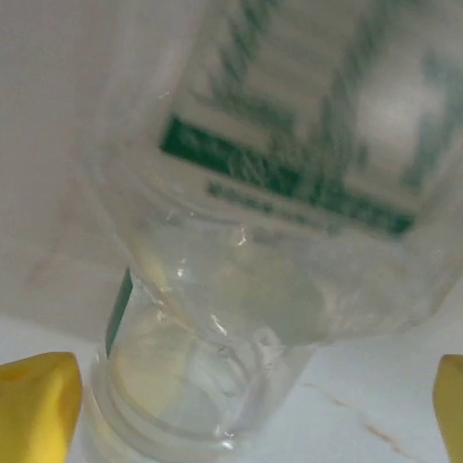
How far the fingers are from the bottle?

5.9 cm.

